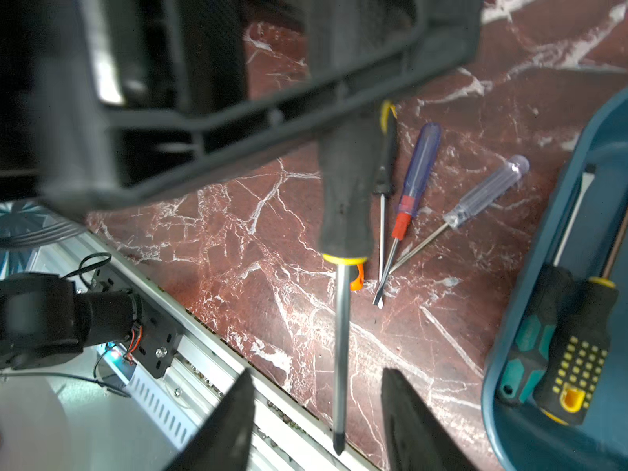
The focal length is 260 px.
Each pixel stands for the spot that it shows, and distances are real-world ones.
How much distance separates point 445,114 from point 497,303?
0.166m

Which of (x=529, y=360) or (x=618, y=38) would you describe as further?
(x=618, y=38)

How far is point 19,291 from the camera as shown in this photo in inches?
10.14

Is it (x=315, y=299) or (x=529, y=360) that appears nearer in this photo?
(x=529, y=360)

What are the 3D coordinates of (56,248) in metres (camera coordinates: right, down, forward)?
(-0.465, 0.022, 0.483)

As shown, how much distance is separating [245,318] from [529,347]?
0.873ft

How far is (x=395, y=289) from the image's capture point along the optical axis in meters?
0.252

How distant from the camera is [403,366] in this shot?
0.242 meters

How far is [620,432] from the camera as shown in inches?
7.14

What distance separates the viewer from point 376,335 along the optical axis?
25.4 cm

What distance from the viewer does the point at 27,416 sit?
1.485 feet

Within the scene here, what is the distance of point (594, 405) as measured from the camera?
0.188 metres

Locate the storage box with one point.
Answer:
(616, 122)

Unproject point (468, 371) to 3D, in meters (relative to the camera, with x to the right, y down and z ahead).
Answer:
(0.130, 0.106, 0.222)

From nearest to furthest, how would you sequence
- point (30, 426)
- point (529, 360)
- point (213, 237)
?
point (529, 360) → point (213, 237) → point (30, 426)

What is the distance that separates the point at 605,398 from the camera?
0.610 feet

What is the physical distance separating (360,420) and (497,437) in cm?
12.6

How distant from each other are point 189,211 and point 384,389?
0.351 metres
